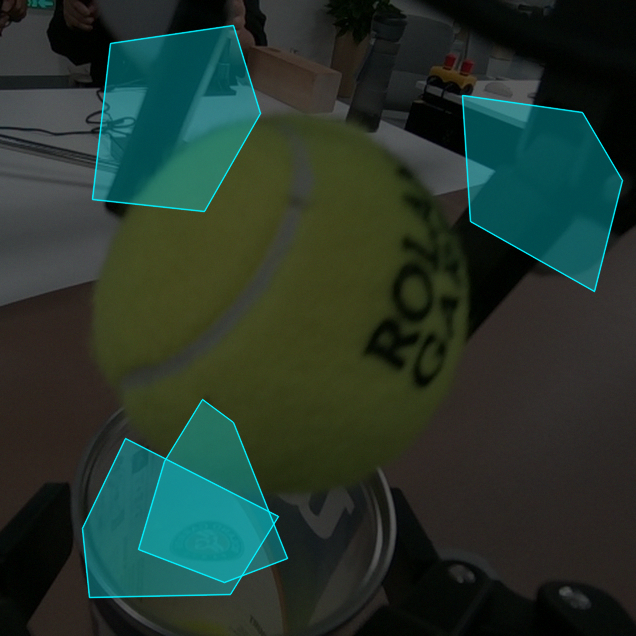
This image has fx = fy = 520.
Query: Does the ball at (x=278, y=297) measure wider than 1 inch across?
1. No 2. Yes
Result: 2.
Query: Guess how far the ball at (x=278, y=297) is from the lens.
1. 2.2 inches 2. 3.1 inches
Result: 2.
